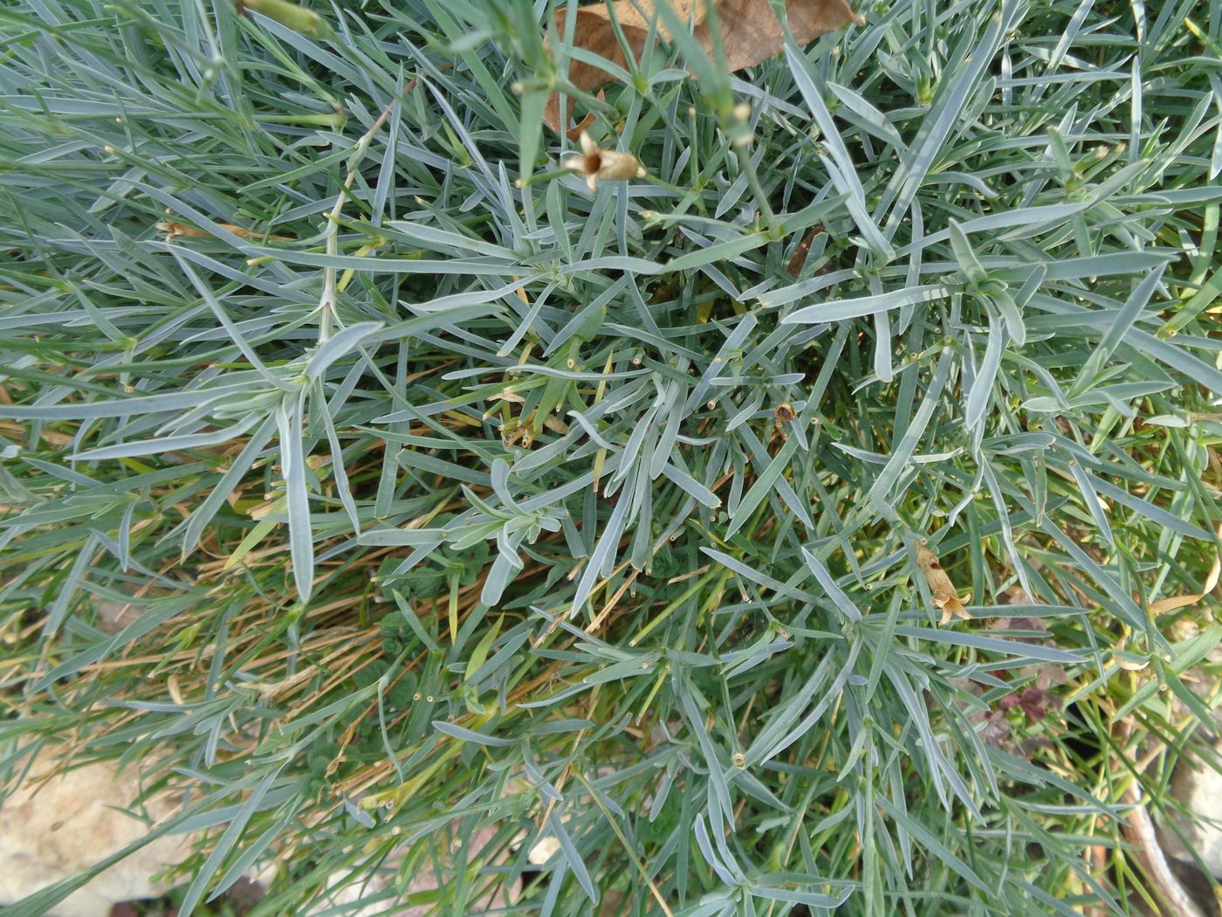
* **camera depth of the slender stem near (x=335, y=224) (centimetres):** 26.7
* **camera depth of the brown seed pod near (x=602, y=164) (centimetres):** 18.6
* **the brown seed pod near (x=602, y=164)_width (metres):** 0.008
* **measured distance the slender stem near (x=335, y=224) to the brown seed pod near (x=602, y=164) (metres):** 0.109
